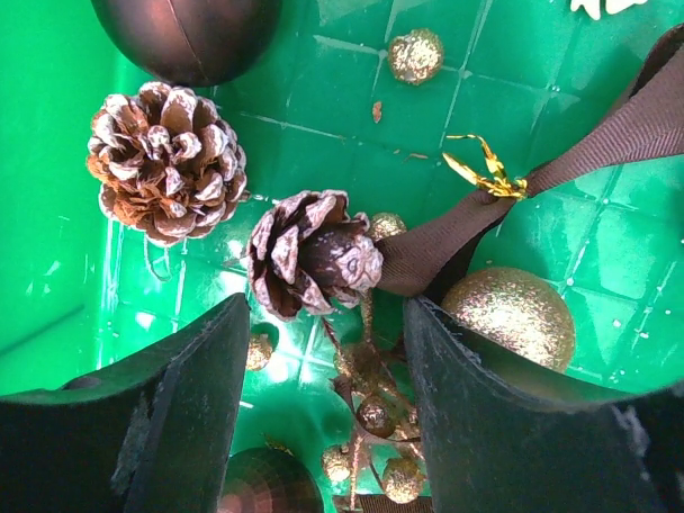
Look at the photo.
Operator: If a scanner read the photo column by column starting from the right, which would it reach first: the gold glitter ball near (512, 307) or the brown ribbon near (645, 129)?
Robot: the brown ribbon
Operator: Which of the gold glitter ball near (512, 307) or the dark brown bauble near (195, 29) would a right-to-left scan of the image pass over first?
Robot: the gold glitter ball
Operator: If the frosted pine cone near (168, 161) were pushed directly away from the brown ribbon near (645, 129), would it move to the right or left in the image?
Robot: left
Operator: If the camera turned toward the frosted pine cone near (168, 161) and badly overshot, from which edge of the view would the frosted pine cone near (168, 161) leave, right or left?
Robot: right
